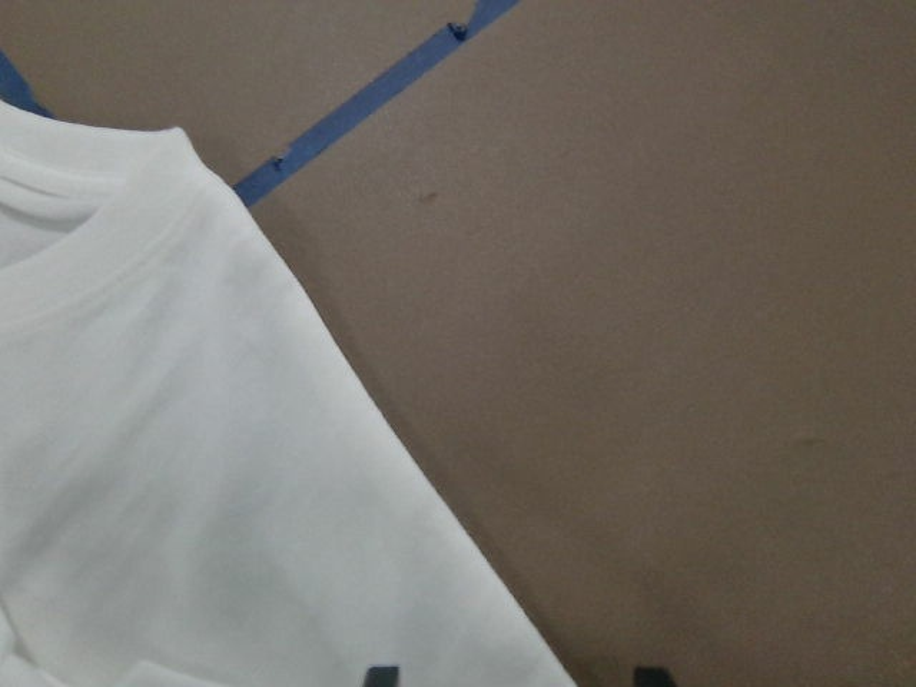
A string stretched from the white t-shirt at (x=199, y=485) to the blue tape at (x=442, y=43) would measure 15.8 cm.
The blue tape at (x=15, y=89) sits 23.6 cm from the camera.
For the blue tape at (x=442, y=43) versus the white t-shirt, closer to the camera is the white t-shirt.
